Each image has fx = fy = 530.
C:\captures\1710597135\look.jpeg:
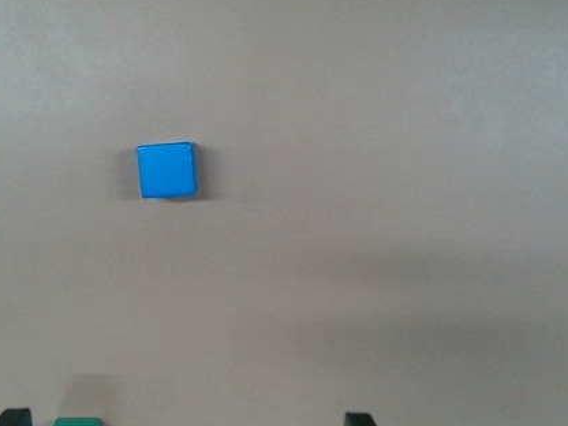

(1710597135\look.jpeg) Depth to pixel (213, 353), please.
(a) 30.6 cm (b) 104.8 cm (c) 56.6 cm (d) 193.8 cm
(c)
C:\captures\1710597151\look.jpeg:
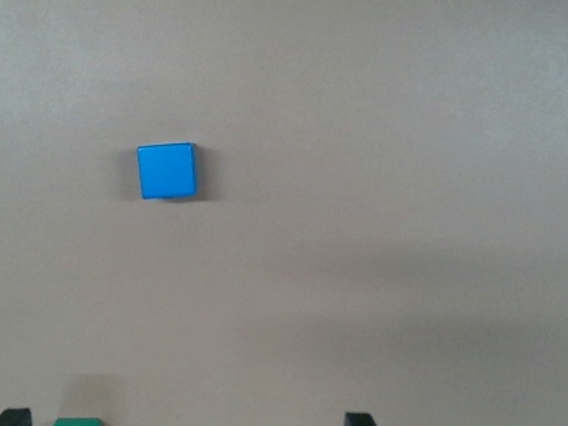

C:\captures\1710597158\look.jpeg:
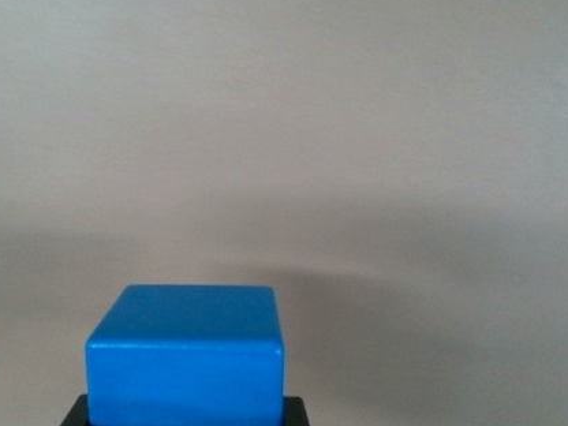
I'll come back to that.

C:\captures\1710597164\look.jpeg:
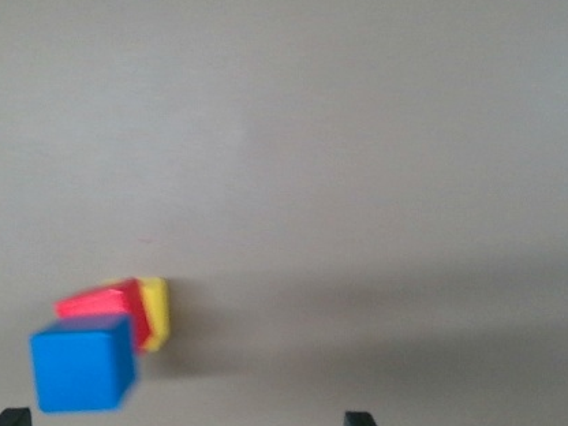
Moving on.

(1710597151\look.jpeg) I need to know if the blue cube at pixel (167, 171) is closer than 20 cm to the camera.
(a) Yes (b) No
(b)
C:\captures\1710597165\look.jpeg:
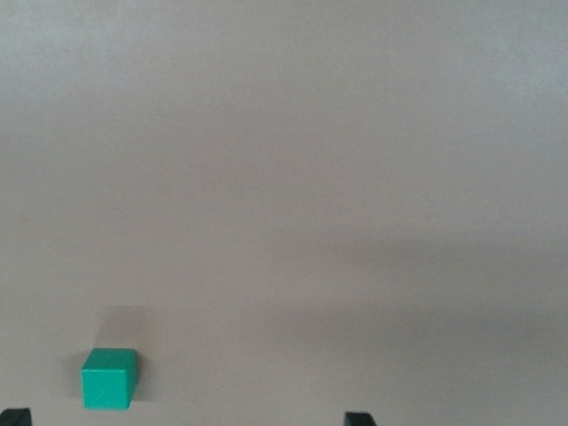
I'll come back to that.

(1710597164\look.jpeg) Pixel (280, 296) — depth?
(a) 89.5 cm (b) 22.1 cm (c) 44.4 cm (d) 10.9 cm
(c)
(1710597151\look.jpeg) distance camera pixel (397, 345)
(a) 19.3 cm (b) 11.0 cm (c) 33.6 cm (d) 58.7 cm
(d)
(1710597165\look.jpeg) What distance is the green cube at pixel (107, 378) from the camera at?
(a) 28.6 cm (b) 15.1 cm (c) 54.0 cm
(c)
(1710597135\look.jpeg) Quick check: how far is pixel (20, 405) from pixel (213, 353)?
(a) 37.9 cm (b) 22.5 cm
(b)
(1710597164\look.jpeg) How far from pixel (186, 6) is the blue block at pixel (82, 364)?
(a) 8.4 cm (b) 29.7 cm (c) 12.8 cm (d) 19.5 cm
(b)
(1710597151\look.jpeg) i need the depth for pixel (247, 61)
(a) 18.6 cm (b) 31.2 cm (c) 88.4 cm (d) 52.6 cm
(d)
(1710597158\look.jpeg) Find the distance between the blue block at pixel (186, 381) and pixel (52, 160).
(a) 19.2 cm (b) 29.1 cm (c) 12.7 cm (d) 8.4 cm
(a)
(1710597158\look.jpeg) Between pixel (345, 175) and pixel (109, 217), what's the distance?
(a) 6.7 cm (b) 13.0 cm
(b)
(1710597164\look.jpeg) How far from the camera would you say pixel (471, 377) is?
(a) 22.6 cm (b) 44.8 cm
(b)
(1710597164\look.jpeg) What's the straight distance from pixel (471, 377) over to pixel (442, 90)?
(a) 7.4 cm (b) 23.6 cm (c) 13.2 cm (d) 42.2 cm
(b)
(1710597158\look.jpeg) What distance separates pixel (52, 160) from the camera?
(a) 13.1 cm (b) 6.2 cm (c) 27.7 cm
(c)
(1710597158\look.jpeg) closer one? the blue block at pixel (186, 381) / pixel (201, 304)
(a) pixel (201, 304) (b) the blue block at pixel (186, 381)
(b)
